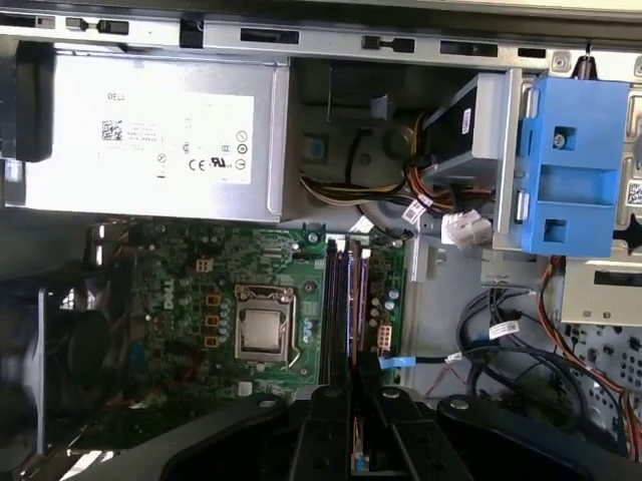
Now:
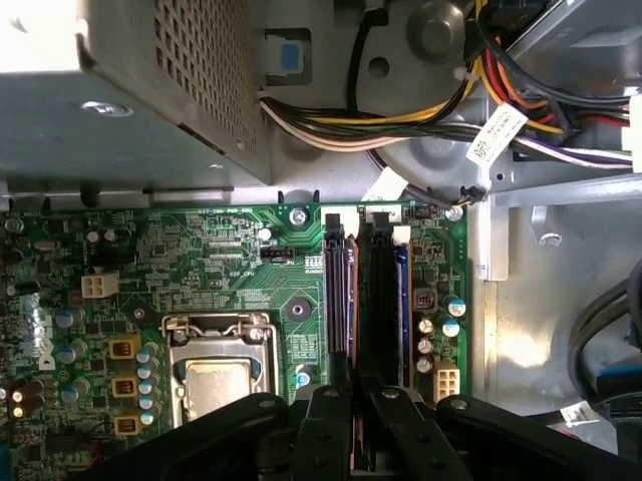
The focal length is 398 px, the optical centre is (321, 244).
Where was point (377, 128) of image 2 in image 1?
[360, 194]
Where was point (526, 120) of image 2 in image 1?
[432, 202]
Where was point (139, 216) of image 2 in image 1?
[227, 230]
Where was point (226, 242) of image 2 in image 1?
[273, 248]
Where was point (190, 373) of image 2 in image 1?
[247, 316]
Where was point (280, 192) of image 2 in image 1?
[304, 223]
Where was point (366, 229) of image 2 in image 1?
[349, 249]
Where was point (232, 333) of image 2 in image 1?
[272, 297]
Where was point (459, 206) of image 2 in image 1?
[401, 240]
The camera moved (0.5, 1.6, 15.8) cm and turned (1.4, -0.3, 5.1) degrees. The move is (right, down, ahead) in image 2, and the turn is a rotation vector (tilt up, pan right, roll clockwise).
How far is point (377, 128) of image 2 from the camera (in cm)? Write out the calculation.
In image 1: (360, 194)
Lens distortion: small
Corrected for the turn = (360, 194) rotated by (-1.4, 0.3, -5.1) degrees = (358, 200)
Shift in y = 200 - 128 = 72 px
Pixels from centre = 200 - 244 = -44 px
Depth = (focal length * move down - pixels from centre * move ahead) / shift = (398 * 1.6 - (-44) * 15.8) / 72 = (636.8 - (-695.2)) / 72 = 1332 / 72 = 18.5 cm
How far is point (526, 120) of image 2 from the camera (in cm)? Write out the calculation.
In image 1: (432, 202)
Lens distortion: small
Corrected for the turn = (432, 202) rotated by (-1.4, 0.3, -5.1) degrees = (430, 202)
Shift in x = 430 - 526 = -96 px
Pixels from centre = 430 - 321 = 109 px
Depth = (focal length * move right - pixels from centre * move ahead) / shift = (398 * 0.5 - 109 * 15.8) / (-96) = (199 - 1722.2) / (-96) = -1523.2 / (-96) = 15.9 cm
